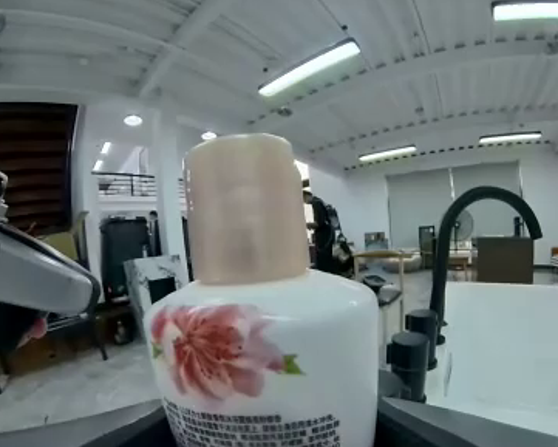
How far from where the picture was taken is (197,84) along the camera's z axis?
2683mm

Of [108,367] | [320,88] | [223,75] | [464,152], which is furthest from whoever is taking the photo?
[464,152]

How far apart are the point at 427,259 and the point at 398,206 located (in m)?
1.36

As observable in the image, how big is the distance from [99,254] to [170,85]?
2.09 meters

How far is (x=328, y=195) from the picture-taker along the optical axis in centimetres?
580.8

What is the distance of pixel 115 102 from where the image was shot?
2.26 metres

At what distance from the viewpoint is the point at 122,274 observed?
2.25 meters

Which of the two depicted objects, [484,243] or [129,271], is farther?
[129,271]

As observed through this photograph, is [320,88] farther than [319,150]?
No

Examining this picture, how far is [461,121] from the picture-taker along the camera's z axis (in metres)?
3.41

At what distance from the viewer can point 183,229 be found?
3003mm

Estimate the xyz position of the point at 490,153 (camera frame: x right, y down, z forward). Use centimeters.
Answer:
(426.8, -168.8, 388.4)

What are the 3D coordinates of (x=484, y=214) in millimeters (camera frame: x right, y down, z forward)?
(4072, -408, 3830)

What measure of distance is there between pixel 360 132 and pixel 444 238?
14.756 ft

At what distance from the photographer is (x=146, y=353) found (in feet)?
5.29

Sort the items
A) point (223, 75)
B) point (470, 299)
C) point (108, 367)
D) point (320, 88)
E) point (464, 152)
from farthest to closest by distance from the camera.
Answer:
point (464, 152) > point (320, 88) > point (223, 75) > point (108, 367) > point (470, 299)

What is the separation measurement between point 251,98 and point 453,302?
10.873 ft

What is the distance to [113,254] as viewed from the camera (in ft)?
7.38

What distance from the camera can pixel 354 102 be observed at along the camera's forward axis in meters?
3.37

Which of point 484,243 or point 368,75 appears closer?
point 484,243

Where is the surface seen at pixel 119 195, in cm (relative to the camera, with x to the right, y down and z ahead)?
(-475.3, -102.9, 646.1)

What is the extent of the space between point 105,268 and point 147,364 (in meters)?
1.35

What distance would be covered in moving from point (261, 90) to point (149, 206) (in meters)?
6.25
